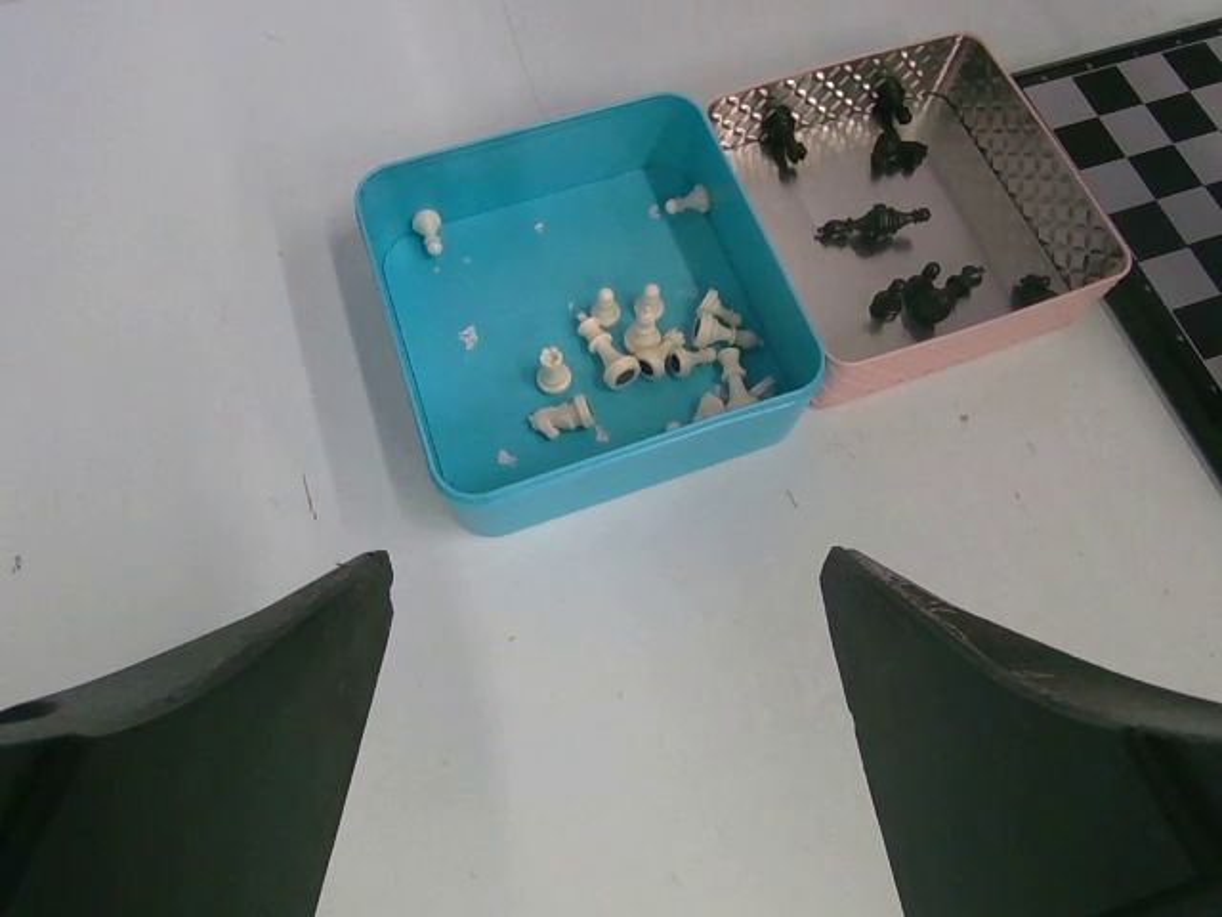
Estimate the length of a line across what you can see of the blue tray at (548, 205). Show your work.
Actual size: about 19.4 cm
Edges: (544, 124), (647, 484)
Apparent size = sqrt((647 - 544)^2 + (484 - 124)^2) = 374 px
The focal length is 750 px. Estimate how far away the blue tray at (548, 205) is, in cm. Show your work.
Depth = focal length * actual size / apparent size = 750 * 19.4 / 374 = 38.9 cm
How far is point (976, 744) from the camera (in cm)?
8.6
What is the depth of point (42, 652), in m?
0.342
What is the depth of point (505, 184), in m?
0.408
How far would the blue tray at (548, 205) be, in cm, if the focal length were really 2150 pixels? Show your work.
Depth = focal length * actual size / apparent size = 2150 * 19.4 / 374 = 111.5 cm
